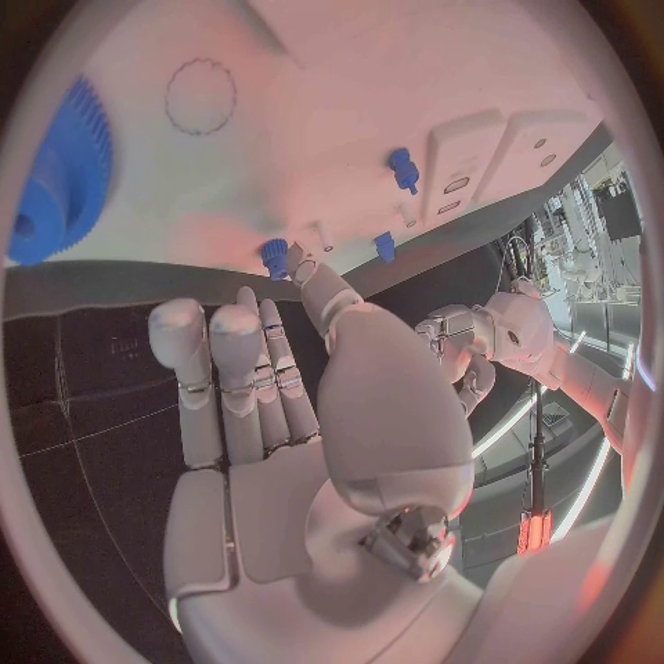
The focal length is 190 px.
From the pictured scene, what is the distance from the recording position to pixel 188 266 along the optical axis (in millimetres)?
116

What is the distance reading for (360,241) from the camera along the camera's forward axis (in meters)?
0.196

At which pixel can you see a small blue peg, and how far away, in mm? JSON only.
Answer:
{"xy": [275, 256], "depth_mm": 134}

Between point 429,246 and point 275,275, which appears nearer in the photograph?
point 275,275

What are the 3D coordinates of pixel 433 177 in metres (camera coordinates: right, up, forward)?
(0.077, 0.088, 0.103)

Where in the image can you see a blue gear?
[61, 173]

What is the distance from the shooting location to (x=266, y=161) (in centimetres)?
7.0

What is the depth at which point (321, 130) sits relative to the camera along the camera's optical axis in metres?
0.065

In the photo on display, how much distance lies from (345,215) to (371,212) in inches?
1.00

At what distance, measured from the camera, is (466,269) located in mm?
554

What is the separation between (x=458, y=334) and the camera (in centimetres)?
19.5

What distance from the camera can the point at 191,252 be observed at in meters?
0.104

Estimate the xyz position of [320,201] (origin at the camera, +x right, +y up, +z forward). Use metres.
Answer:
(-0.004, 0.069, 0.113)

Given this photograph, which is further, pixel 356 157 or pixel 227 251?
pixel 227 251

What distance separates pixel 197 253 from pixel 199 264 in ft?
0.050

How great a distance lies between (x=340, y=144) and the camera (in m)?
0.075

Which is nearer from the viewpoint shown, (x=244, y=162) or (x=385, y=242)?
(x=244, y=162)

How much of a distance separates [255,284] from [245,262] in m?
0.055

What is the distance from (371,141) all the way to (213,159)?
3.01 inches
